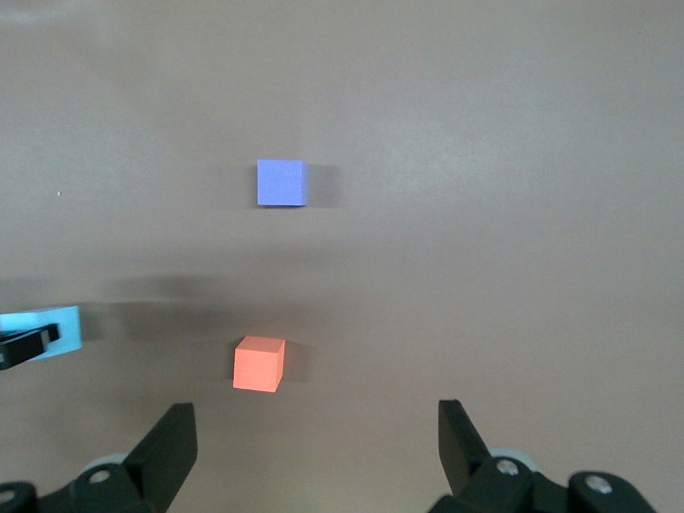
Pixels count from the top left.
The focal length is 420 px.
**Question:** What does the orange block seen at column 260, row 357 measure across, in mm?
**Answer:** Just about 69 mm.

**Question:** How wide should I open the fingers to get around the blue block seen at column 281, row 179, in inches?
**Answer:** 2.6 in

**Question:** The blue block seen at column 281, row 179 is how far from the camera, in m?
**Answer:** About 0.549 m from the camera.

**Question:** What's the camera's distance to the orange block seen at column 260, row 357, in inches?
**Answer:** Looks like 23.3 in.

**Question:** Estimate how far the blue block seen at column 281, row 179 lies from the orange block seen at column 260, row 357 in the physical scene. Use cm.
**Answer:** Best guess: 25.4 cm.

